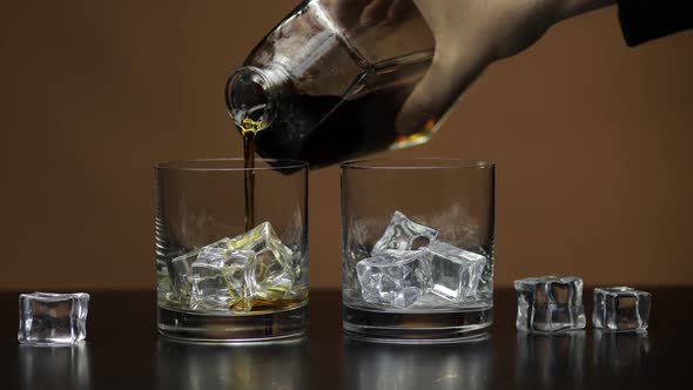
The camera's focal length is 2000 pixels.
For the thick glass tumbler located at (417, 248), the width is 3.1 inches.
The distance from the camera to the glass rim located at (228, 165) is 42.9 inches.
The real-world length of the glass rim located at (228, 165) comes to approximately 3.3 inches.
Measured in 3D, the distance from the glass base located at (233, 325) to the clear ice cube located at (267, 259) is 1.5 inches.
The longest measurement of the glass base located at (233, 325) is around 3.0 inches.
